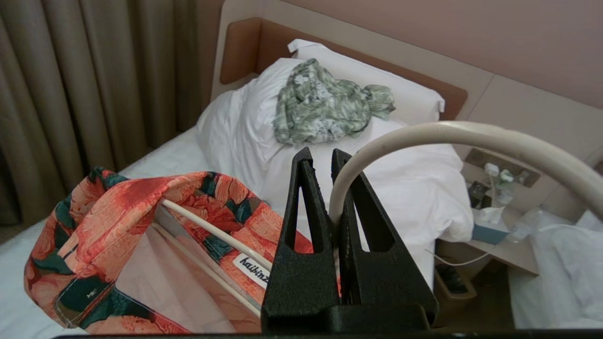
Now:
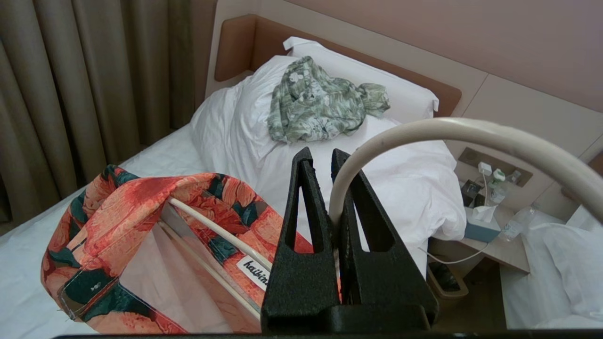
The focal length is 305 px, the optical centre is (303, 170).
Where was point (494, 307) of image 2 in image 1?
[503, 309]
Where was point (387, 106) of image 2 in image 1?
[392, 108]
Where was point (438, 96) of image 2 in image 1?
[444, 97]
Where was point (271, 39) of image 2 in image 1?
[276, 42]
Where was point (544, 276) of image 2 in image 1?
[554, 278]
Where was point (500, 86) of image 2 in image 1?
[507, 86]
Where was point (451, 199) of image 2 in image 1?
[457, 201]
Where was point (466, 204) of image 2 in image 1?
[473, 205]
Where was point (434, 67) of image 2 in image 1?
[439, 68]
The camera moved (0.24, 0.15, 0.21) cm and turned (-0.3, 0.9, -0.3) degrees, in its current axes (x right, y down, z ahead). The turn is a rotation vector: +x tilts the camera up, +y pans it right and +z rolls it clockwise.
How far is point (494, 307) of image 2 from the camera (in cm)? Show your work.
Match in image 1: (503, 309)
Lens distortion: small
Without the rotation = (503, 309) rotated by (0.3, -0.9, 0.3) degrees = (495, 307)
Shift in x = 495 - 494 = 1 px, too small to triangulate
Depth ≈ 144.6 cm
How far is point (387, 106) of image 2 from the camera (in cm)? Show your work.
Match in image 1: (392, 108)
Lens distortion: small
Without the rotation = (392, 108) rotated by (0.3, -0.9, 0.3) degrees = (387, 107)
Shift in y = 107 - 106 = 1 px, too small to triangulate
Depth ≈ 107.1 cm
